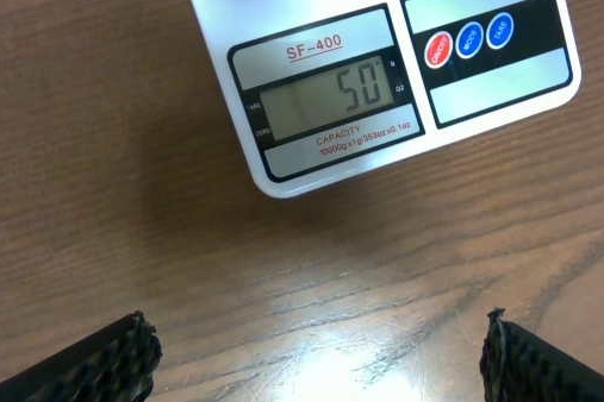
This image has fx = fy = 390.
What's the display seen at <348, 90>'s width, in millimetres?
about 19 mm
